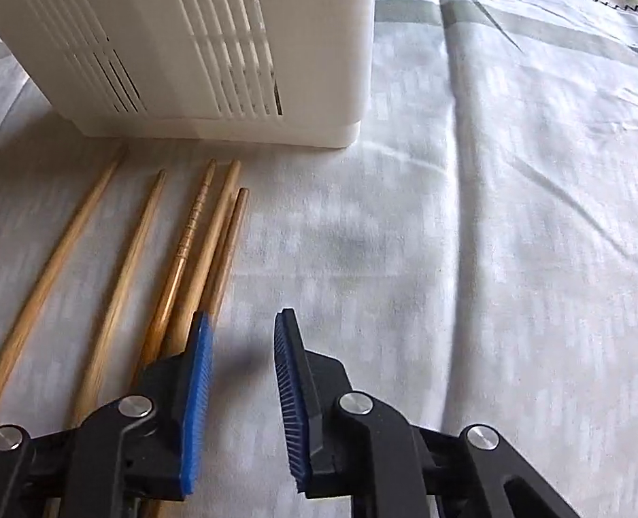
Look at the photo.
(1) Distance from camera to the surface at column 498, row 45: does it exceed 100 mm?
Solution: yes
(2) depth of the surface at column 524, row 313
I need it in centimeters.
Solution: It's roughly 13.5 cm from the lens.
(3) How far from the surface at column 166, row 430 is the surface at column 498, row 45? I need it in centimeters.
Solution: Just about 22.0 cm.
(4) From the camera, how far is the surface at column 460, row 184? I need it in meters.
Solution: That's 0.155 m.
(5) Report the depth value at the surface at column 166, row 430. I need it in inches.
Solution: Close to 2.9 in.
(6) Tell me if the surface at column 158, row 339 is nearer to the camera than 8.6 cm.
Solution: no
